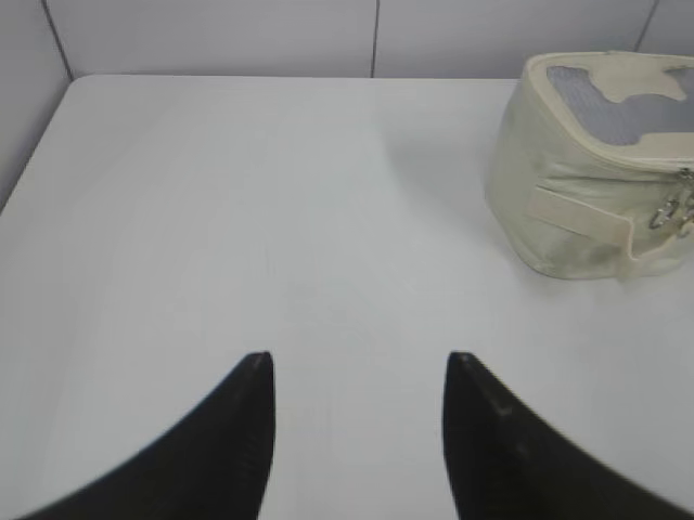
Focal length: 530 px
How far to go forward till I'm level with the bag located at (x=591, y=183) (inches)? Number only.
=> 12
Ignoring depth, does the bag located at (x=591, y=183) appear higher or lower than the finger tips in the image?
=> higher
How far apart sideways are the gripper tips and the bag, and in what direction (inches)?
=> 7 to the right
